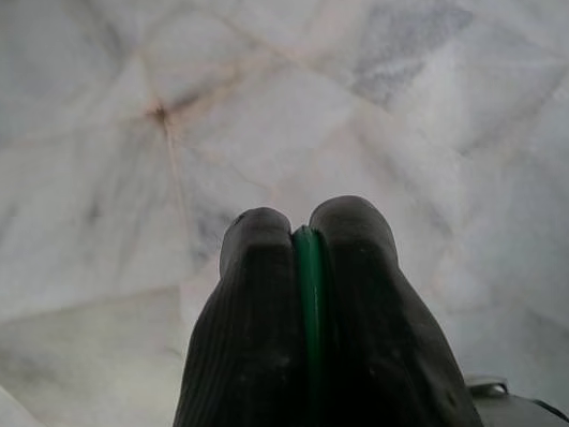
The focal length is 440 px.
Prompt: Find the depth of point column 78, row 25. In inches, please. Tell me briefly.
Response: Looks like 32.8 inches.

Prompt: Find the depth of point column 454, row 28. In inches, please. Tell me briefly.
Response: Looks like 30.2 inches.

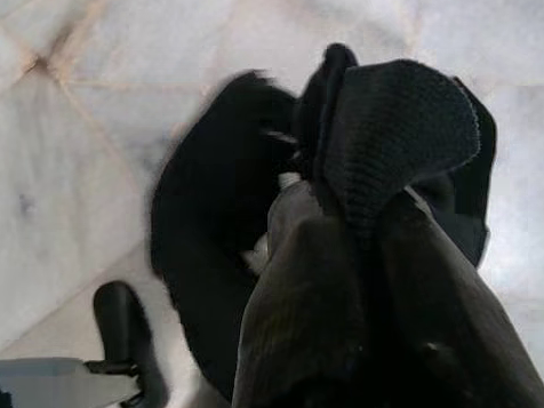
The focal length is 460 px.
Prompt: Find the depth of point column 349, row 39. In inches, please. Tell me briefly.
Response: Looks like 24.6 inches.

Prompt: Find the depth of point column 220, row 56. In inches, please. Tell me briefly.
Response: Looks like 25.2 inches.

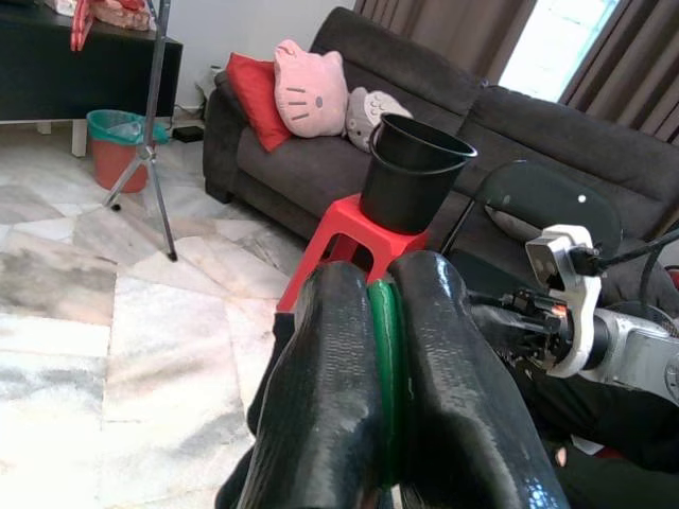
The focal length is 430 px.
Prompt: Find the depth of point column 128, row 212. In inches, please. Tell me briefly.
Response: Looks like 61.7 inches.

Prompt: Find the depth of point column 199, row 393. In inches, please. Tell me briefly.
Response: Looks like 41.7 inches.

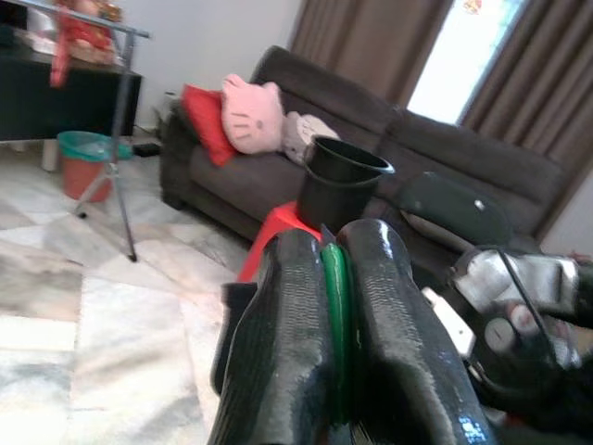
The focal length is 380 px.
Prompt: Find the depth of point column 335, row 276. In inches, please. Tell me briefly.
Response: Looks like 3.0 inches.

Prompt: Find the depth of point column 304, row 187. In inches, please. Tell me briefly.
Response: Looks like 52.0 inches.

